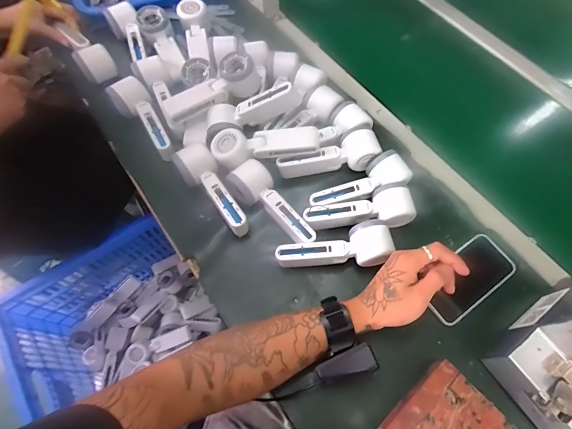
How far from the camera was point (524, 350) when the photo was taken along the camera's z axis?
1.227ft

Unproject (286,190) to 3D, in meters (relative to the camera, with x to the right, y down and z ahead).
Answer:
(0.003, -0.040, 0.560)

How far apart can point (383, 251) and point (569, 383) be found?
0.243 m

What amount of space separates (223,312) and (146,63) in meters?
0.440

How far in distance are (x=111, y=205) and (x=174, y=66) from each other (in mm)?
368

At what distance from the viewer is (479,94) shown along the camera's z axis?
0.771 metres

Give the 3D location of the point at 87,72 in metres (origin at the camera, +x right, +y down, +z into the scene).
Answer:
(-0.332, -0.242, 0.620)

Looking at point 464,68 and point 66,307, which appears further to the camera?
point 66,307

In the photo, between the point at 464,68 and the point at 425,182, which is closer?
the point at 425,182

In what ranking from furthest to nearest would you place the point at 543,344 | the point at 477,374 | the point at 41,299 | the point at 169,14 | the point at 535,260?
the point at 41,299 > the point at 169,14 > the point at 535,260 > the point at 477,374 > the point at 543,344

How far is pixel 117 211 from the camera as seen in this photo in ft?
2.888

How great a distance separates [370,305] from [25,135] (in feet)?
1.764

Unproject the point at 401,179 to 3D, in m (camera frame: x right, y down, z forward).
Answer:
(0.180, -0.054, 0.514)

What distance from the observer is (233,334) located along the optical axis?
1.367 feet

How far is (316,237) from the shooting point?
0.493m

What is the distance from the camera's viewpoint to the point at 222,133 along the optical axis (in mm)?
544

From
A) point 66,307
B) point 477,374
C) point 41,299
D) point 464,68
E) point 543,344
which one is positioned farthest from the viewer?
point 66,307

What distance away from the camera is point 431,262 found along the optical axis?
0.414 metres

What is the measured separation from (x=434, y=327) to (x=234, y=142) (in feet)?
1.305

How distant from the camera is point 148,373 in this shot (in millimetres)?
373

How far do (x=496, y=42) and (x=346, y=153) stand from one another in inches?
22.07

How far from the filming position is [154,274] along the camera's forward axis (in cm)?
106.5
